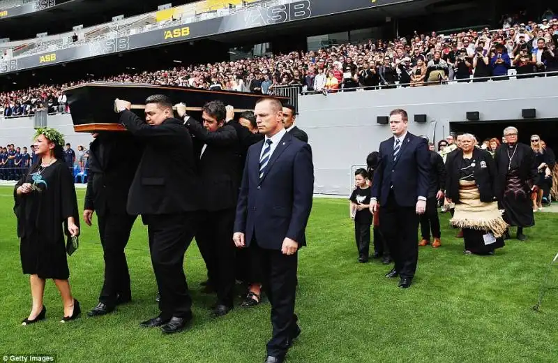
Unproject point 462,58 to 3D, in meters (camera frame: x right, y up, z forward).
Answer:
(5.57, 3.71, 15.83)

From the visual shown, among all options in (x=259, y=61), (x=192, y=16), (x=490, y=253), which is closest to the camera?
(x=490, y=253)

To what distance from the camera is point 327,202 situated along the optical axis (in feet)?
48.0

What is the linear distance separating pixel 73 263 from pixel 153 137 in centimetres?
391

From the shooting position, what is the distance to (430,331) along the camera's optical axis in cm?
442

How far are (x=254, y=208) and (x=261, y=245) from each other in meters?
0.29

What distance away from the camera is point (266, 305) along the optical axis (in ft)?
17.3

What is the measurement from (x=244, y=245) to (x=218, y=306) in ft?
4.28

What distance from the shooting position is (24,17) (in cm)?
4366

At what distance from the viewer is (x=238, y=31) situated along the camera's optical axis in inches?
1110

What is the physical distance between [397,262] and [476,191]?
1.99 meters

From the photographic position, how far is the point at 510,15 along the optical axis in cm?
2223

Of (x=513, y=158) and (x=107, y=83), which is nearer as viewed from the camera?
(x=107, y=83)

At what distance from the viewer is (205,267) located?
699 centimetres

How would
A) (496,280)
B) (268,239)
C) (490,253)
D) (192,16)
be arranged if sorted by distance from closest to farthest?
(268,239) < (496,280) < (490,253) < (192,16)

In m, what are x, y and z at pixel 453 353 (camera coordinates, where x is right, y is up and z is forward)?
(1.32, -1.30, 3.95)

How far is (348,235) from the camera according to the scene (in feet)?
30.4

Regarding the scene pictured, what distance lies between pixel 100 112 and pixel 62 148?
68cm

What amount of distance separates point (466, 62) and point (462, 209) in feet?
31.9

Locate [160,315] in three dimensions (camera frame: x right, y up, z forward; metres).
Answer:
(-1.06, -1.20, 4.67)

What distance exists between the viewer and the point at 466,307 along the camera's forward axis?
199 inches

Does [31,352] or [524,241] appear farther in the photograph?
[524,241]

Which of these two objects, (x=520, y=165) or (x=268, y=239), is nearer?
(x=268, y=239)
